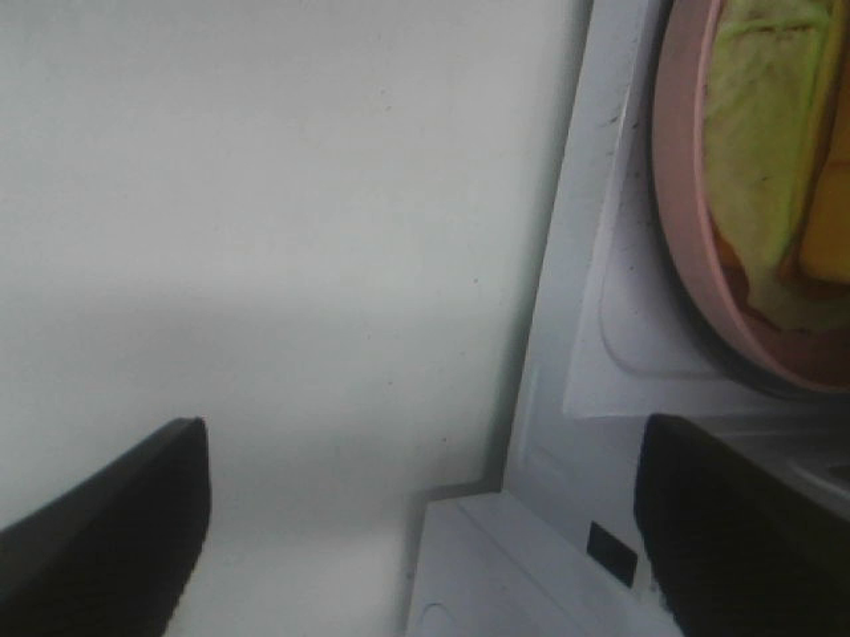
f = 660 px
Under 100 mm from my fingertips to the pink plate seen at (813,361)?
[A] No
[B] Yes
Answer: A
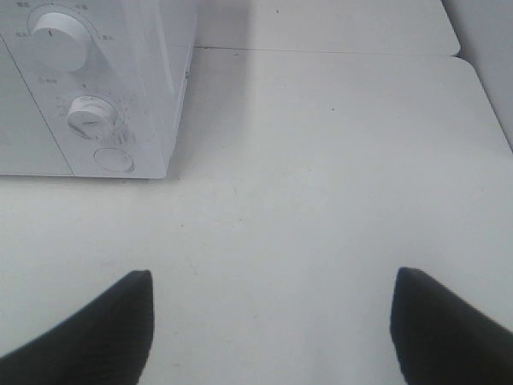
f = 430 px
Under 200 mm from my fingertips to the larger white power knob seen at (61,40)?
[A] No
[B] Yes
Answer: A
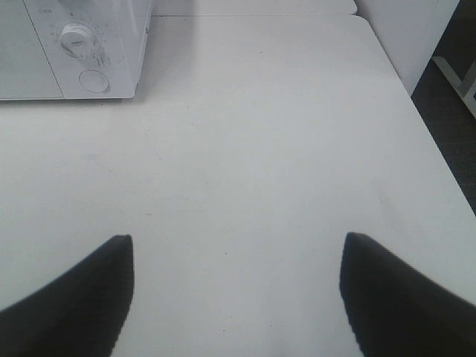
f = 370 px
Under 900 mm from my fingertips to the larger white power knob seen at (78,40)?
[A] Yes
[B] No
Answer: A
